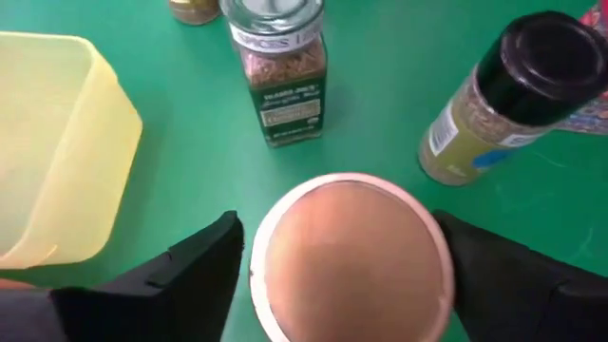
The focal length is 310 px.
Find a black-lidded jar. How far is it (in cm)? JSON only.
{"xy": [539, 75], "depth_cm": 11.6}
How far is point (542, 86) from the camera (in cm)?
11.6
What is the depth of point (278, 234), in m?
0.088
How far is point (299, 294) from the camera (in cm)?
8.5
